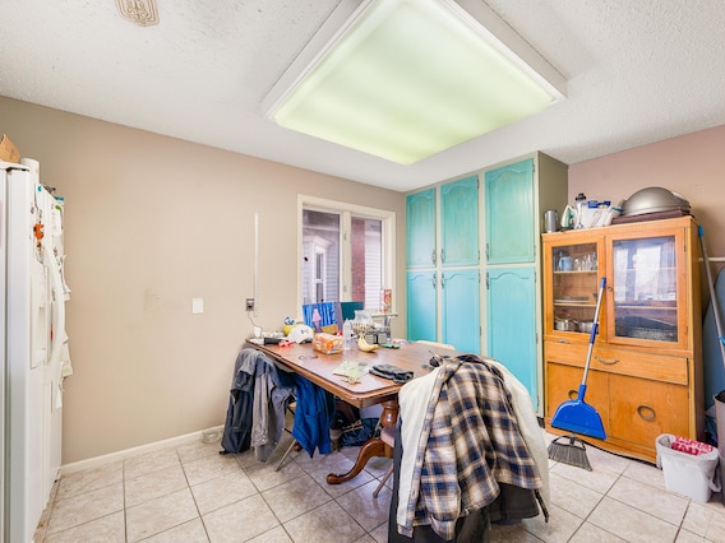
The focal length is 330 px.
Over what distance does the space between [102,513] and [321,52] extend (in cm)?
270

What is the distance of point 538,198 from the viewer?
290cm

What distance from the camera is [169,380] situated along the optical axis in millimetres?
2603

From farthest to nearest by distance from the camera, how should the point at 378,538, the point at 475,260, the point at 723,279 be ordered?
the point at 475,260
the point at 723,279
the point at 378,538

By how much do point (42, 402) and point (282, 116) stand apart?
6.46ft

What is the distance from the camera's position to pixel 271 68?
5.94ft

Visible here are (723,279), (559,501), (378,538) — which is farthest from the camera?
(723,279)

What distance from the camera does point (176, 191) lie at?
268cm

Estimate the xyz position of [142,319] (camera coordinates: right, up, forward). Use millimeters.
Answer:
(-1670, -364, 2509)

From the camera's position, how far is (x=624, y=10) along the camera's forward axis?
1.41m

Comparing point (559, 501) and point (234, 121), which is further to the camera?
point (234, 121)

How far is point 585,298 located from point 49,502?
13.2 feet

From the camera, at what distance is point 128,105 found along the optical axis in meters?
2.19

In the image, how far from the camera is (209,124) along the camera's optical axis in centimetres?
246

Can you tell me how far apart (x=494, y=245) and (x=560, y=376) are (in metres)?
1.31

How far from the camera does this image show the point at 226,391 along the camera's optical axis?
2857 millimetres

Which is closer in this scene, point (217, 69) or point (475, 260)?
point (217, 69)

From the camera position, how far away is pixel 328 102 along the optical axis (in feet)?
6.28

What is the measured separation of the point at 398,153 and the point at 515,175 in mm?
1249

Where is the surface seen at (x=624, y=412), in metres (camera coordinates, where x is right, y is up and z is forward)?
(1.98, -1.06, 2.43)

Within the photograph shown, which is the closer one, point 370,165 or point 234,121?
point 234,121

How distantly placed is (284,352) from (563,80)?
8.31 feet

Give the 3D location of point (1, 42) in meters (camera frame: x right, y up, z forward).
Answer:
(-1.77, 1.13, 1.63)
